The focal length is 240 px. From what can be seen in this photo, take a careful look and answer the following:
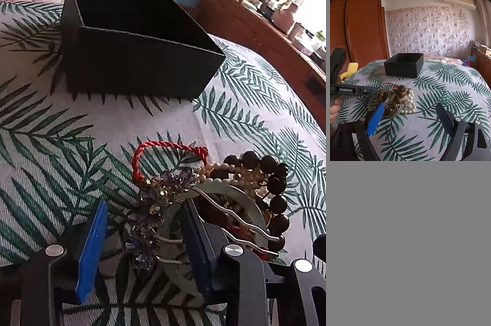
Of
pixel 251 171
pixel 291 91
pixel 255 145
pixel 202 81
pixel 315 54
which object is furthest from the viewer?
pixel 315 54

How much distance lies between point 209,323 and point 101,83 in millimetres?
179

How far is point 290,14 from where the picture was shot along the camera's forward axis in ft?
4.080

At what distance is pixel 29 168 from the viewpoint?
12.2 centimetres

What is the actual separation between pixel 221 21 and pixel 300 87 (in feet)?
2.633

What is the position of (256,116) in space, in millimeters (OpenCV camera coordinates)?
(115, -54, 270)

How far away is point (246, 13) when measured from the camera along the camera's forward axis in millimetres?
1320

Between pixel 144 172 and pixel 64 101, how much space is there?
0.079 meters

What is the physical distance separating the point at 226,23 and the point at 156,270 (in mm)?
1787

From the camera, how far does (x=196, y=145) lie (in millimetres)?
193

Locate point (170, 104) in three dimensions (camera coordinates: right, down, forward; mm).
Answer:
(7, -52, 209)

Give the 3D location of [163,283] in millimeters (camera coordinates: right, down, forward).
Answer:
(1, 67, 120)

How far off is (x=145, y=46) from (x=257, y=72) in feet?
0.965

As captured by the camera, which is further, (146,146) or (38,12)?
(38,12)

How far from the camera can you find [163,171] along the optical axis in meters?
0.151

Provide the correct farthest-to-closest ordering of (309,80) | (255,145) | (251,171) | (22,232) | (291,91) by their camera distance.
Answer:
(309,80) → (291,91) → (255,145) → (251,171) → (22,232)

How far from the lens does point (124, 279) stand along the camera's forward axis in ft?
0.371

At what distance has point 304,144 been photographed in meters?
0.300

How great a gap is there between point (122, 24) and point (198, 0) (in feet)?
5.912

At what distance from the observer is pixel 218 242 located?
0.087 meters

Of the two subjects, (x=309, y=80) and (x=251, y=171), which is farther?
(x=309, y=80)

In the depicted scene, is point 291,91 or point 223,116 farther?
point 291,91

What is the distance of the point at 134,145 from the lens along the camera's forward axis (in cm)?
16.5
